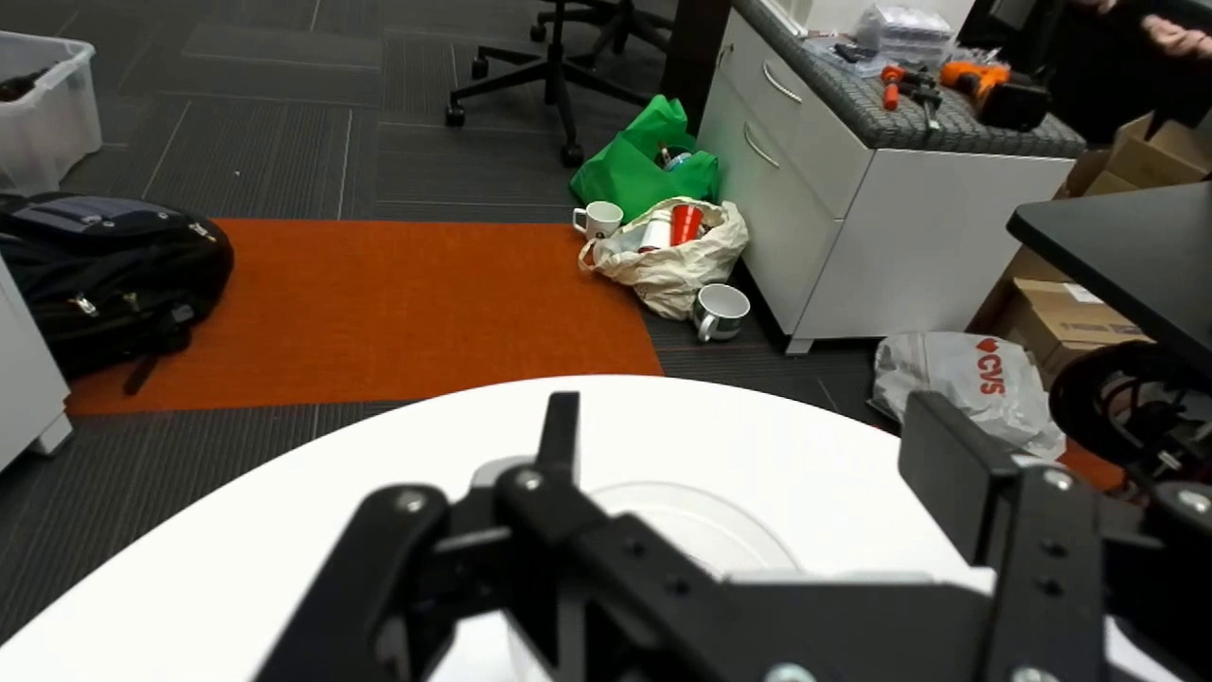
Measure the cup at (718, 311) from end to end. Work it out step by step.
Physical span ≈ 14.4 cm
Endpoints: (704, 341), (731, 286)
Span in pixels = √((731 - 704)² + (341 - 286)²) = 61 px
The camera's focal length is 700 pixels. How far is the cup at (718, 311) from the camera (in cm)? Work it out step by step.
Depth = focal length × physical span / span in pixels = 700 × 14.4 / 61 = 165.2 cm
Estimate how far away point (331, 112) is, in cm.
204.8
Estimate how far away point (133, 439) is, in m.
1.151
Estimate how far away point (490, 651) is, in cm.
29.3
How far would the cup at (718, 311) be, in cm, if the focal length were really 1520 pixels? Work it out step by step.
Depth = focal length × physical span / span in pixels = 1520 × 14.4 / 61 = 358.8 cm
